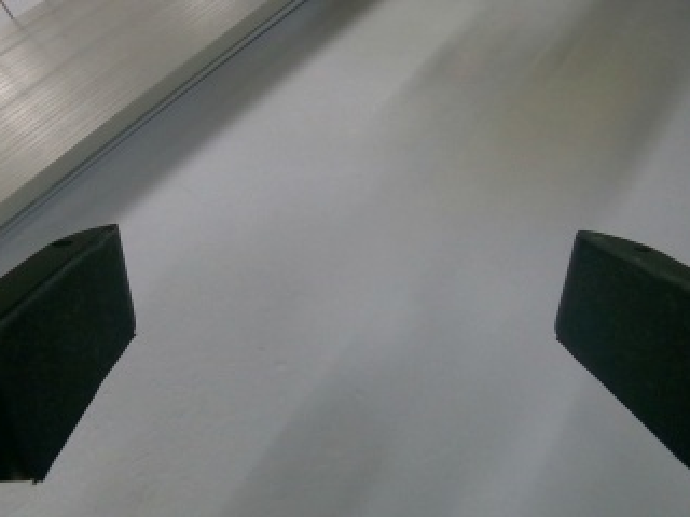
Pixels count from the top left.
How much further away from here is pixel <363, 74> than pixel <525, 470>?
Approx. 106 mm
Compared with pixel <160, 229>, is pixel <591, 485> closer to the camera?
Yes
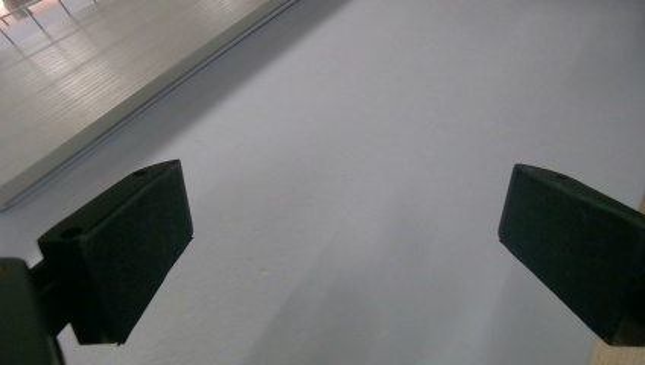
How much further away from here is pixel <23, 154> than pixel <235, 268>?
Approx. 38 mm
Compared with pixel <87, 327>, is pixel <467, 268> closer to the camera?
No
